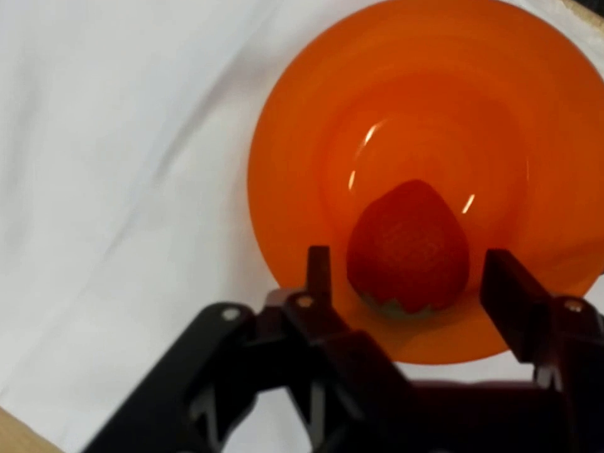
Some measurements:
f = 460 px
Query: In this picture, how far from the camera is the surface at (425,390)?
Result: 8.5 centimetres.
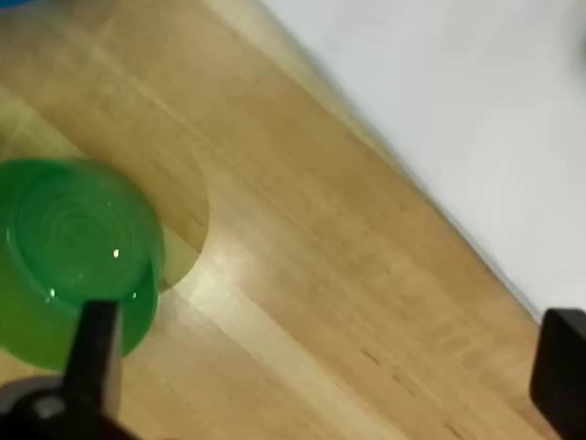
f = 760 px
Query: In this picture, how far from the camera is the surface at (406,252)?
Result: 39.4 centimetres.
